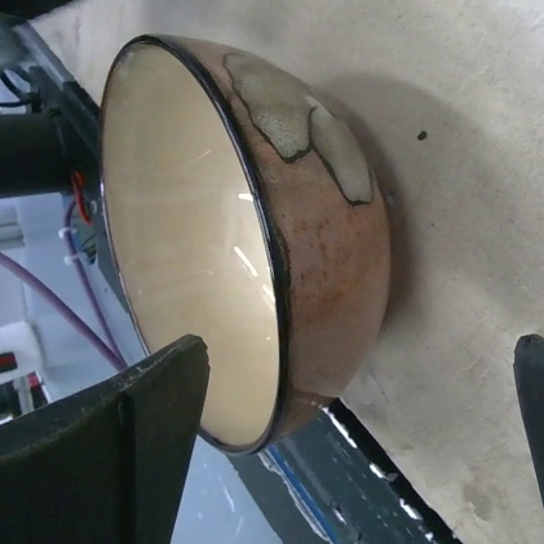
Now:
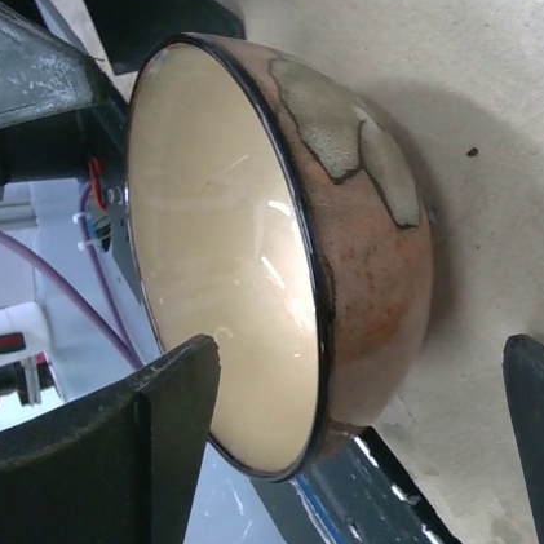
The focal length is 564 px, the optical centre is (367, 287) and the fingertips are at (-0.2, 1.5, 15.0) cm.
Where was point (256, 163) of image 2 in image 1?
[222, 158]
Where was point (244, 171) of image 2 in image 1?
[211, 165]
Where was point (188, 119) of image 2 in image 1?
[156, 117]
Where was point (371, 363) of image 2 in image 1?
[330, 330]
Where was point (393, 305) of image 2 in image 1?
[348, 275]
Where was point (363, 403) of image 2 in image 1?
[327, 371]
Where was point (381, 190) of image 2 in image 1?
[332, 169]
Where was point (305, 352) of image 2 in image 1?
[271, 328]
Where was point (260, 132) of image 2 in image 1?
[215, 118]
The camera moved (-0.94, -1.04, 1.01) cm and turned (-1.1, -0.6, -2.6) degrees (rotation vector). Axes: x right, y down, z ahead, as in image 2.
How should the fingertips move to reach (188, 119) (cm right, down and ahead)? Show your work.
Match in image 1: (156, 117)
Lens distortion: small, but the point shifts too little to triangulate reliably
Depth by eye ≈ 18.4 cm
Right of the camera = (x − centre x) × depth / focal length = (188 − 367) × 18.4 / 564 = -5.8 cm
Down from the camera = (y − centre y) × depth / focal length = (119 − 287) × 18.4 / 564 = -5.5 cm
From the fingertips = (right, down, depth) − fingertips = (-5.8, -5.5, 18.4) − (-0.2, 1.5, 15.0) = (-5.6, -7.0, 3.4) cm
Is that point where the fingertips would close? no
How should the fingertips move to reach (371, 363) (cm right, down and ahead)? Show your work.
Match in image 1: (330, 330)
Lens distortion: small
Without the rotation = (330, 330) rotated by (1.1, 0.6, 2.6) degrees = (334, 318)
Shift in y = 318 − 363 = -45 px
Pixels from centre = 318 − 287 = 31 px
Depth = (focal length × move down − pixels from centre × move ahead) / shift = (564 × (-1.04) − 31 × 1.01) / (-45) = (-586.56 − 31.31) / (-45) = -617.87 / (-45) = 13.7 cm
Right of the camera = (x − centre x) × depth / focal length = (371 − 367) × 13.7 / 564 = 0.1 cm
Down from the camera = (y − centre y) × depth / focal length = (363 − 287) × 13.7 / 564 = 1.8 cm
From the fingertips = (right, down, depth) − fingertips = (0.1, 1.8, 13.7) − (-0.2, 1.5, 15.0) = (0.3, 0.3, -1.3) cm
Is that point where the fingertips would close? yes
